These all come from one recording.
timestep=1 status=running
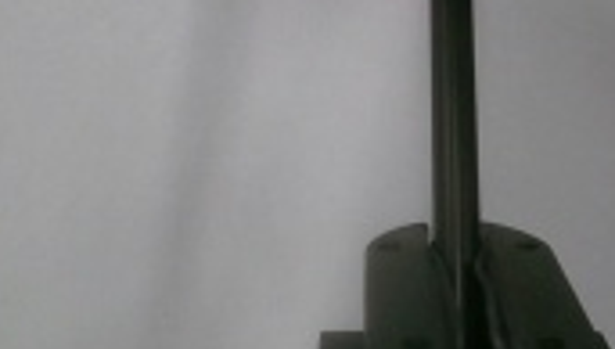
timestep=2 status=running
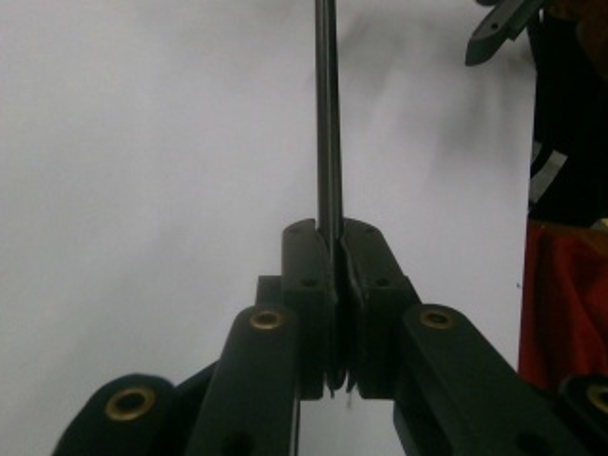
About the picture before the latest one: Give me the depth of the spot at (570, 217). 0.157 metres
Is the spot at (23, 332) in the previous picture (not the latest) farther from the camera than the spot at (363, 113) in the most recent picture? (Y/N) N
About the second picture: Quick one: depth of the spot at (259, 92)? 0.237 metres
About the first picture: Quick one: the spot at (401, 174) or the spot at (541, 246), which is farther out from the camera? The spot at (401, 174)
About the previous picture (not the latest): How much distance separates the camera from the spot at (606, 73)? 0.169 metres
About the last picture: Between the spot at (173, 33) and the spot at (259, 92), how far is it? 0.067 metres
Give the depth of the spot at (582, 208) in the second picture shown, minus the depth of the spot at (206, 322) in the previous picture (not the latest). 0.315 metres
